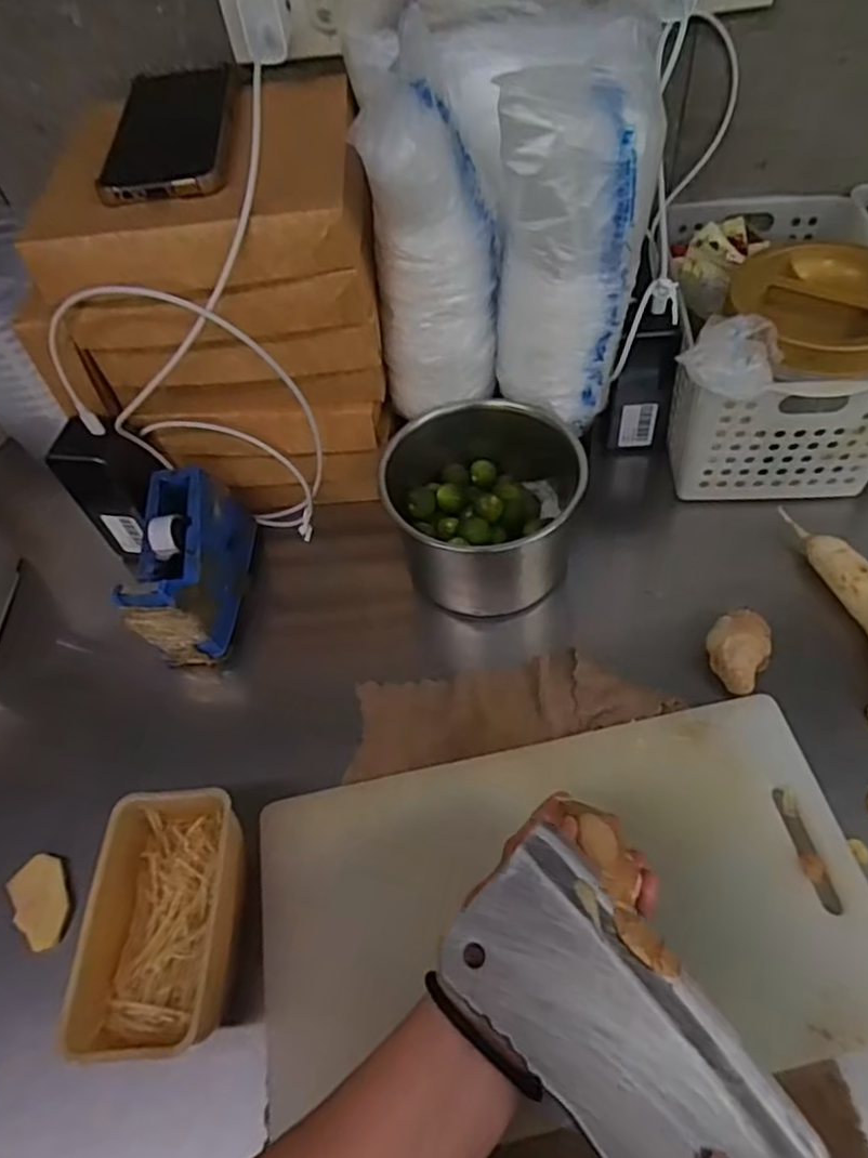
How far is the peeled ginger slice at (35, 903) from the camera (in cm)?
47.1
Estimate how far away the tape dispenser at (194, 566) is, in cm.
57.2
